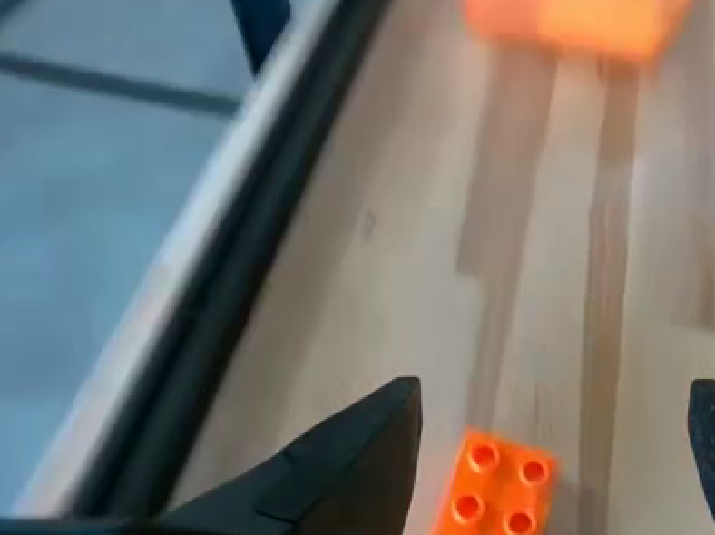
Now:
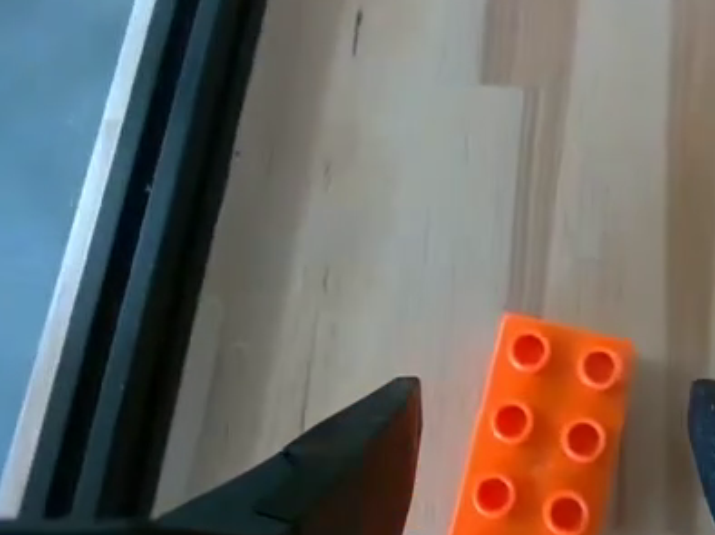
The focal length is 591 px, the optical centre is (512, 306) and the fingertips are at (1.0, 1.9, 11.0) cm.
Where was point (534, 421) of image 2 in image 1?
[484, 508]
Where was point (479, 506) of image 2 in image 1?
out of view
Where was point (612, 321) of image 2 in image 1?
[540, 450]
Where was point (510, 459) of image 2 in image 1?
out of view
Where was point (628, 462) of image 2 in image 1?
out of view
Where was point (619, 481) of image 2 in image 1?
out of view
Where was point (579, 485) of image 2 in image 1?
out of view
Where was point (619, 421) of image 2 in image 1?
[544, 519]
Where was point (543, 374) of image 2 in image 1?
[493, 475]
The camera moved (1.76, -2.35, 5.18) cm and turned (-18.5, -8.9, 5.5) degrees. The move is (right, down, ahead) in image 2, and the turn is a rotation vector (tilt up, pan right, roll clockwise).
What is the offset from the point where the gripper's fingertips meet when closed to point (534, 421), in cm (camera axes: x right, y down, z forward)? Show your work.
In image 1: (484, 508)
Lens distortion: small
Without the rotation = (484, 508) rotated by (18.5, 8.9, -5.5) degrees = (585, 308)
Parallax in y = 308 − 421 = -113 px
Pixels from centre = 308 − 306 = 2 px
Depth = (focal length × move down − pixels from centre × move ahead) ÷ parallax = (591 × (-2.35) − 2 × 5.18) ÷ (-113) = (-1388.85 − 10.36) ÷ (-113) = -1399.21 ÷ (-113) = 12.4 cm
Right of the camera = (x − centre x) × depth ÷ focal length = (534 − 512) × 12.4 ÷ 591 = 0.5 cm
Down from the camera = (y − centre y) × depth ÷ focal length = (421 − 306) × 12.4 ÷ 591 = 2.4 cm
Offset = (right, down, depth) − fingertips = (0.5, 2.4, 12.4) − (1.0, 1.9, 11.0) = (-0.5, 0.5, 1.4) cm
Is that point where the fingertips would close? maybe
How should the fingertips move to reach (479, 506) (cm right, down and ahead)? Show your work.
In image 1: out of view, so can't triangulate
Depth ≈ 12.0 cm
Right of the camera = (x − centre x) × depth ÷ focal length = (479 − 512) × 12.0 ÷ 591 = -0.7 cm
Down from the camera = (y − centre y) × depth ÷ focal length = (506 − 306) × 12.0 ÷ 591 = 4.1 cm
Offset = (right, down, depth) − fingertips = (-0.7, 4.1, 12.0) − (1.0, 1.9, 11.0) = (-1.7, 2.2, 1.0) cm
Is that point where the fingertips would close? no
